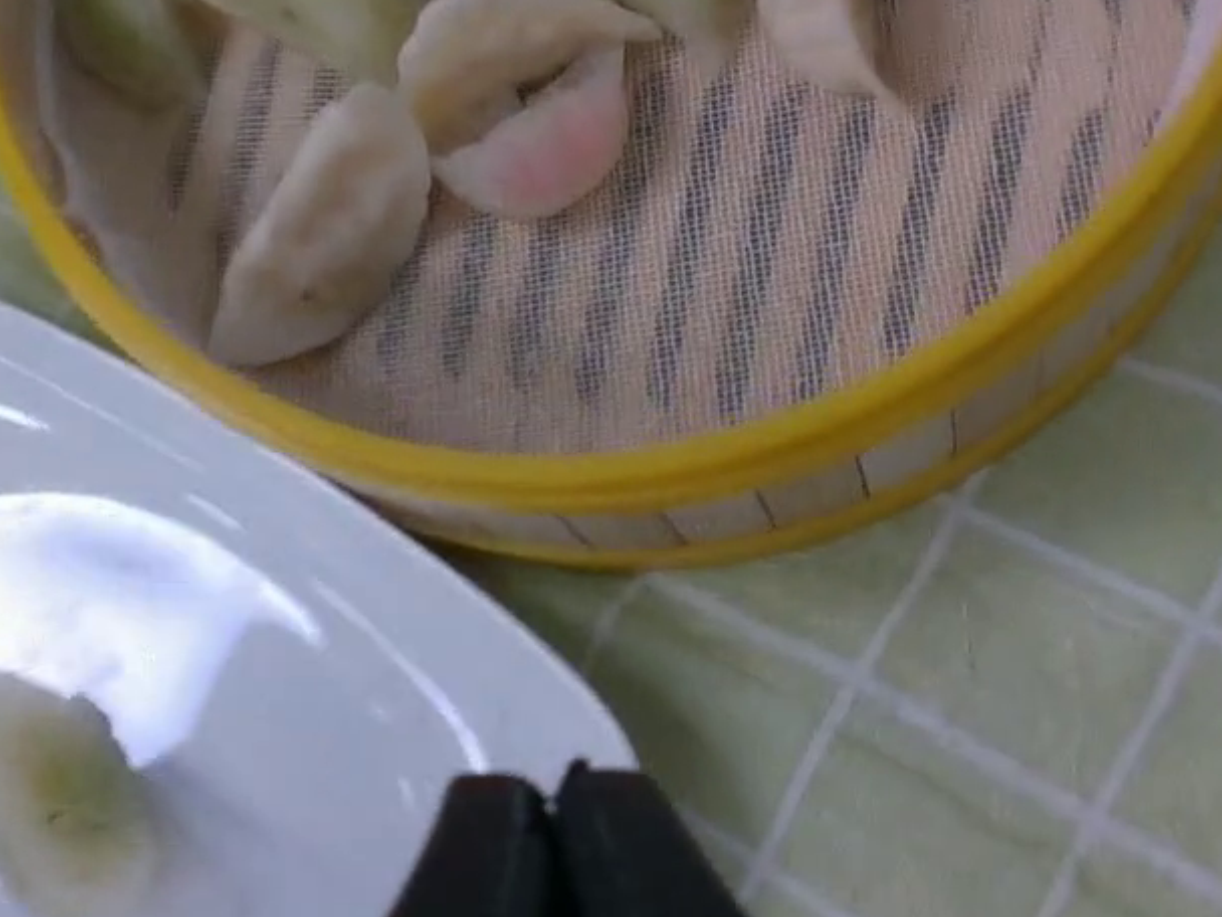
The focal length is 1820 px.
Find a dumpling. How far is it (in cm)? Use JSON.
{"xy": [334, 236], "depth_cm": 36.5}
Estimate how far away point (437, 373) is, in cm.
36.9
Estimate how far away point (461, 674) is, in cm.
36.3
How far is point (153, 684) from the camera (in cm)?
38.6
